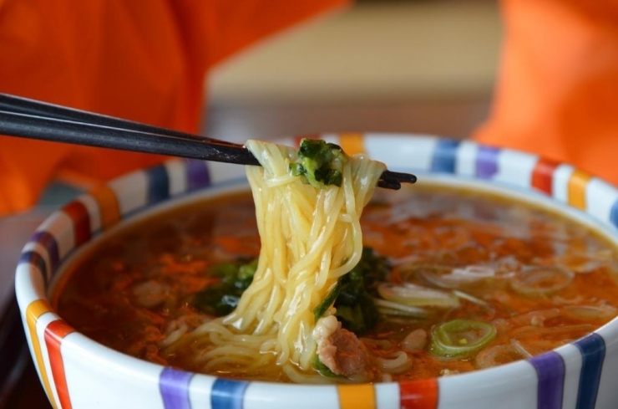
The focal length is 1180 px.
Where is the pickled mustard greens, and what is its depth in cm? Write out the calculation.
Position in the image: (319, 163)
Opposite edges: (291, 162), (341, 167)
Size in the image = √((341 − 291)² + (167 − 162)²) = 50 px
True size ≈ 1.7 cm
Distance = focal length × true size / size in the image = 1180 × 1.7 / 50 = 40.1 cm
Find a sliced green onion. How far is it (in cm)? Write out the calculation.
Position in the image: (417, 295)
Opposite edges: (377, 289), (458, 302)
Size in the image = √((458 − 377)² + (302 − 289)²) = 82 px
True size ≈ 2.9 cm
Distance = focal length × true size / size in the image = 1180 × 2.9 / 82 = 41.7 cm
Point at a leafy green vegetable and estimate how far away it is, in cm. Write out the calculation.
Position in the image: (357, 293)
Opposite edges: (342, 326), (376, 254)
Size in the image = √((376 − 342)² + (326 − 254)²) = 80 px
True size ≈ 2.7 cm
Distance = focal length × true size / size in the image = 1180 × 2.7 / 80 = 39.8 cm
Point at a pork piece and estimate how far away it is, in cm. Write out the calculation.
Position in the image: (340, 348)
Opposite edges: (317, 320), (362, 373)
Size in the image = √((362 − 317)² + (373 − 320)²) = 70 px
True size ≈ 2.2 cm
Distance = focal length × true size / size in the image = 1180 × 2.2 / 70 = 37.1 cm
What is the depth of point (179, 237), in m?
0.474
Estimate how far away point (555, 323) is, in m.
0.398
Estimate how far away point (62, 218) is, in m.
0.434
